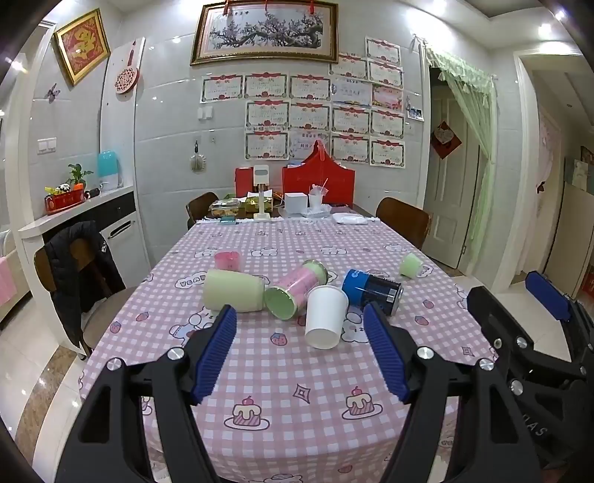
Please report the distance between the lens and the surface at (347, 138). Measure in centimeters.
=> approx. 135.6 cm
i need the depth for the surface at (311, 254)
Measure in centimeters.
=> approx. 66.1 cm
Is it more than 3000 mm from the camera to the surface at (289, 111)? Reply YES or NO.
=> NO
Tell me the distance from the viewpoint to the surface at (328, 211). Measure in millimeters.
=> approx. 1005 mm
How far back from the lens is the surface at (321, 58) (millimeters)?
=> approx. 1095 mm
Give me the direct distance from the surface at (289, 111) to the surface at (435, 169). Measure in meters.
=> approx. 1.765 m
